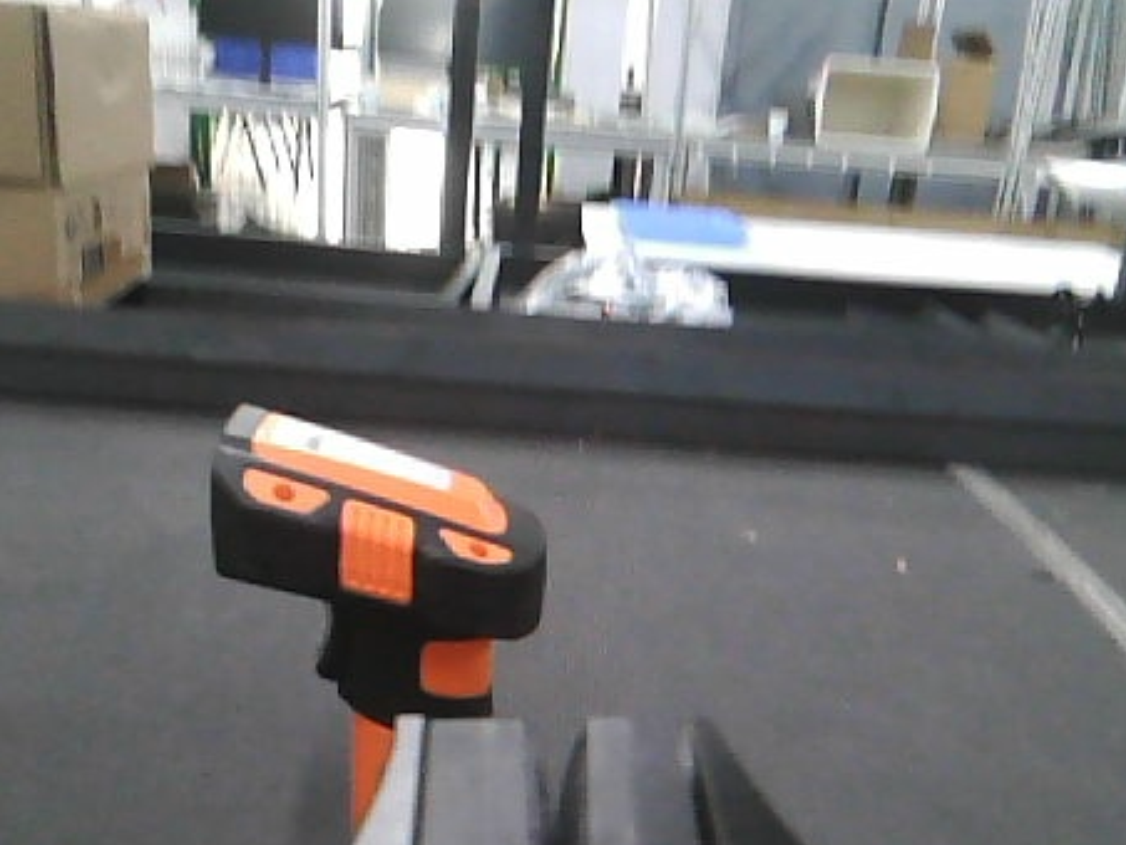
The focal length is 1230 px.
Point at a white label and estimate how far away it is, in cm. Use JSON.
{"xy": [292, 433], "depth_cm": 36.9}
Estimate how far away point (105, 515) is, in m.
0.764
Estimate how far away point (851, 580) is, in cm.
75.1
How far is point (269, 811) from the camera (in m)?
0.497
